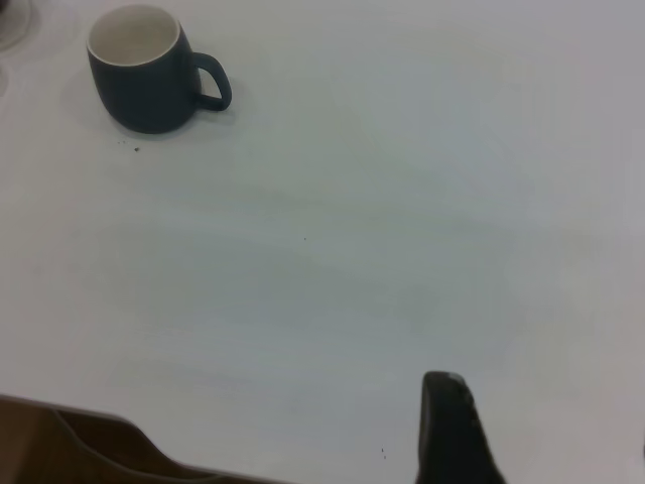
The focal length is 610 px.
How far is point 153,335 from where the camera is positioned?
48.9cm

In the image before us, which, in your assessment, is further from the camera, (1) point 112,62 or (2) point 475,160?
(2) point 475,160

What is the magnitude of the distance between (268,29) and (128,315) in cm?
33.9

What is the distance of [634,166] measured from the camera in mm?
559

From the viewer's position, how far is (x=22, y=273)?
1.697ft

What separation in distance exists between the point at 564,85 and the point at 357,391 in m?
0.37

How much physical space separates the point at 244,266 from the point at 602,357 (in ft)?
0.96

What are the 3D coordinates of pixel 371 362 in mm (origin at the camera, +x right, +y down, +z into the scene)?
(42, 89, 475)

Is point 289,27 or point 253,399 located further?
point 289,27

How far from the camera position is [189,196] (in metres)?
0.55

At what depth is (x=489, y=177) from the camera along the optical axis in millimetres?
556

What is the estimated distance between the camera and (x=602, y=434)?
44.7 centimetres

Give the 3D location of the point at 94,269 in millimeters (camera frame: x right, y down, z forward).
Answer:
(-187, 19, 518)

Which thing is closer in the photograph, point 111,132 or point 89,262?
point 89,262

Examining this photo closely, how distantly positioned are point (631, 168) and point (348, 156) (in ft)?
0.84

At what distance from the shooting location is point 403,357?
1.564 ft

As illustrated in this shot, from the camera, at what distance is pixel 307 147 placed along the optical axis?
57.7 centimetres

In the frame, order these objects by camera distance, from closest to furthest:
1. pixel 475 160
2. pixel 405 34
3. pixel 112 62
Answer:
pixel 112 62 → pixel 475 160 → pixel 405 34

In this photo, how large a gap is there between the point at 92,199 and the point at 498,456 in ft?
1.31

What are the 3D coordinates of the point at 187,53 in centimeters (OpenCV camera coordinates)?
(-11.0, -16.5, 52.6)

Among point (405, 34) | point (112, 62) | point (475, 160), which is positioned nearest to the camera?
point (112, 62)

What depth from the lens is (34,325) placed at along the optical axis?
1.624 ft

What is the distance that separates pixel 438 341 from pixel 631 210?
0.21 m
